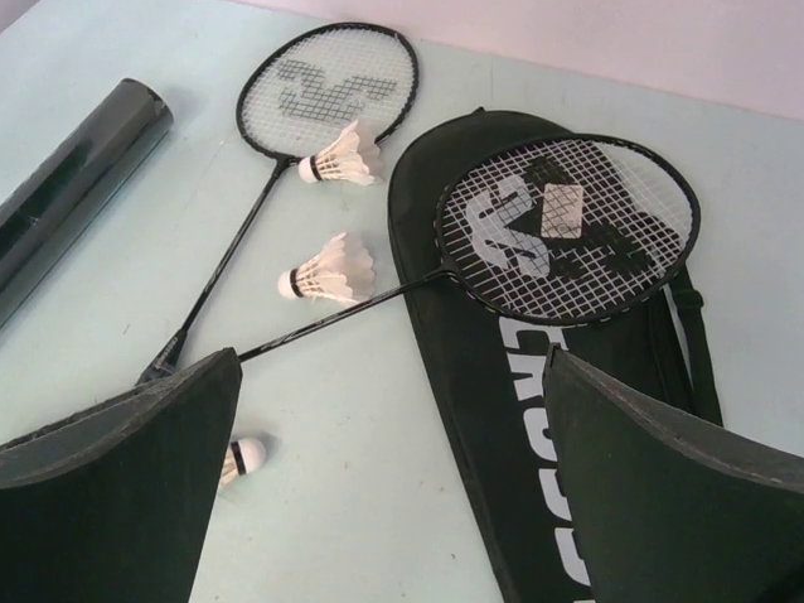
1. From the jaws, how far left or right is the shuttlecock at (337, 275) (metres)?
left 0.045
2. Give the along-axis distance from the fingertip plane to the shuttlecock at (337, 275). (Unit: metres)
0.214
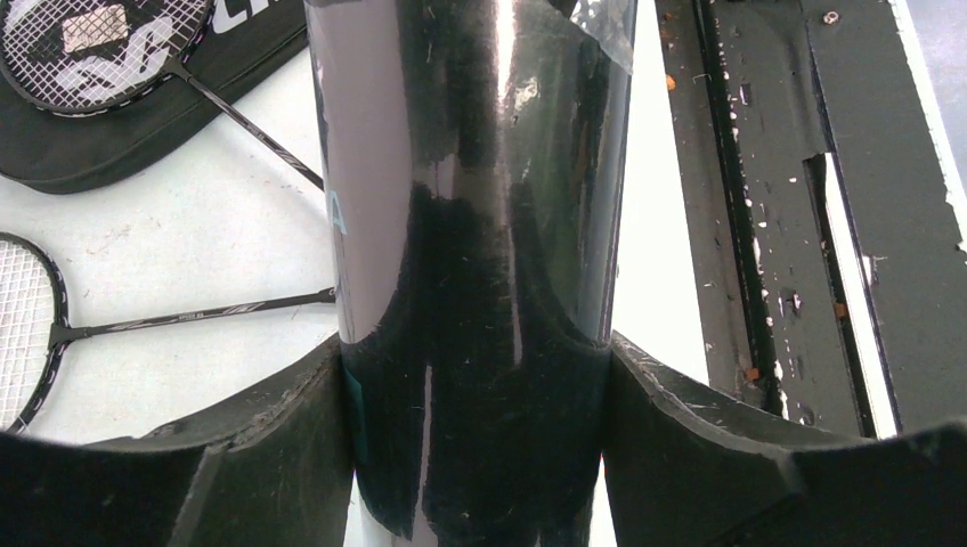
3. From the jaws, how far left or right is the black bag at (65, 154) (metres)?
left 0.341
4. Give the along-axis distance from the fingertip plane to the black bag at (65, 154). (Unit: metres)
0.249
